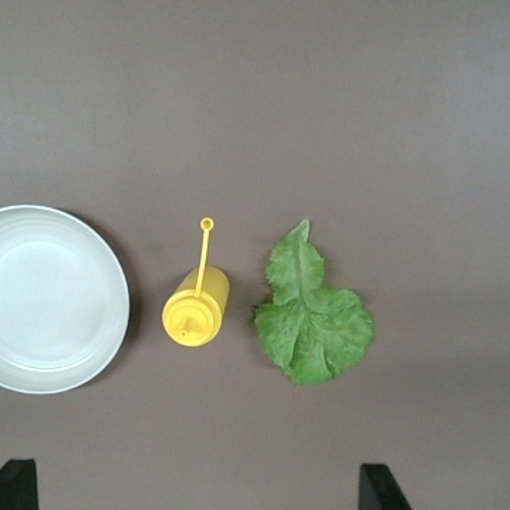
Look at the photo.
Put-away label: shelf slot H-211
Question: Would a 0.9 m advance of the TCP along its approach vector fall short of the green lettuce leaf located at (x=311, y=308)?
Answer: no

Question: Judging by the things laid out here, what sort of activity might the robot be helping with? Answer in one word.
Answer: Cooking

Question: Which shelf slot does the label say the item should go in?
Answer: H-211

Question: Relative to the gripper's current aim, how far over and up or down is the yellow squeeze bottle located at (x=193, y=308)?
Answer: left by 0.022 m and up by 0.003 m

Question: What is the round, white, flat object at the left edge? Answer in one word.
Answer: Plate

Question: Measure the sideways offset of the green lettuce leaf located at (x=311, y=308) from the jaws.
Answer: right by 0.089 m

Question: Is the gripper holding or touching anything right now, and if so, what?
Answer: No, nothing

